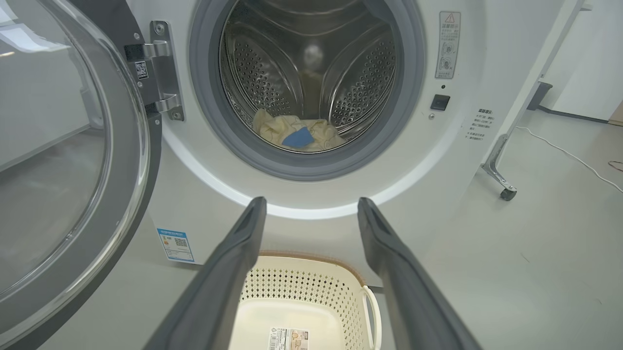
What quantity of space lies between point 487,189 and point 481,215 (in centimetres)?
24.4

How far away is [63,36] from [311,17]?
0.46 meters

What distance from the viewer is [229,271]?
71 millimetres

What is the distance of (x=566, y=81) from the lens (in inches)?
91.87

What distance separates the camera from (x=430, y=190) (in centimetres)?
40.1

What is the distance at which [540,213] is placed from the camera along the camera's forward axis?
952 millimetres

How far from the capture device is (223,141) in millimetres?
402

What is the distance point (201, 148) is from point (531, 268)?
3.214ft

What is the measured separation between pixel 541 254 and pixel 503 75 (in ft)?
2.63

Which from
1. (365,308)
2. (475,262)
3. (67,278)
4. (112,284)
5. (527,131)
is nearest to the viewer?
(67,278)

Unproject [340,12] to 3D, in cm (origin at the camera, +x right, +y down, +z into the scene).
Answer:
(6.6, -34.2, 50.4)

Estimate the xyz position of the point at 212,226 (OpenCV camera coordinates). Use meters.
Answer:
(-0.204, 0.118, 0.491)

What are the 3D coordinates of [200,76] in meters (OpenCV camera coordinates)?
(-0.161, -0.138, 0.343)

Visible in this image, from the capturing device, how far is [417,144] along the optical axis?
37.7 centimetres

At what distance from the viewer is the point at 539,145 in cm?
165.7

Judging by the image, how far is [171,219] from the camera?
491 millimetres

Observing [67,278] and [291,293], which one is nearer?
[67,278]

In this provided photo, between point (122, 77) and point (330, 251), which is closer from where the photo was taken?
point (122, 77)

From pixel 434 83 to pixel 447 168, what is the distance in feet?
0.45

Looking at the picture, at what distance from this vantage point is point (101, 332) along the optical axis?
1.488 feet

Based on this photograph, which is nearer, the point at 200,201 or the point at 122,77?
the point at 122,77

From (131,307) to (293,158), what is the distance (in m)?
0.49

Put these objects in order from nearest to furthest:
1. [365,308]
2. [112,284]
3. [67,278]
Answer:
[67,278] → [365,308] → [112,284]
